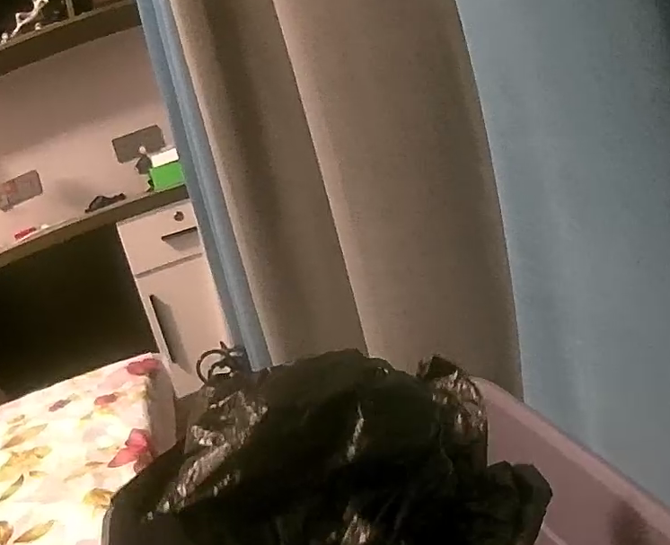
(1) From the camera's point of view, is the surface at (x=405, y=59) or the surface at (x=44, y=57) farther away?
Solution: Given the surface at (x=44, y=57) and the surface at (x=405, y=59), the farther one from the lens is the surface at (x=44, y=57).
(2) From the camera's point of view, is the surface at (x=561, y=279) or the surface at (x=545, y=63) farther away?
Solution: Given the surface at (x=545, y=63) and the surface at (x=561, y=279), the farther one from the lens is the surface at (x=561, y=279).
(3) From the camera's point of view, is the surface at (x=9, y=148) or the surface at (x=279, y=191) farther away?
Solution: Given the surface at (x=279, y=191) and the surface at (x=9, y=148), the farther one from the lens is the surface at (x=9, y=148).
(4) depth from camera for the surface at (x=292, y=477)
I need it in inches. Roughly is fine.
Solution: Relative to the camera, the surface at (x=292, y=477) sits at a depth of 4 inches.
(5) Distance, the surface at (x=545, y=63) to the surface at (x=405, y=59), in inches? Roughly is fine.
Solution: The actual distance between the surface at (x=545, y=63) and the surface at (x=405, y=59) is close to 5 inches.
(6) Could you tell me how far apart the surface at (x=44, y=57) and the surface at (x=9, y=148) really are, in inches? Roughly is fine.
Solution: The surface at (x=44, y=57) and the surface at (x=9, y=148) sit about 13 inches from each other.
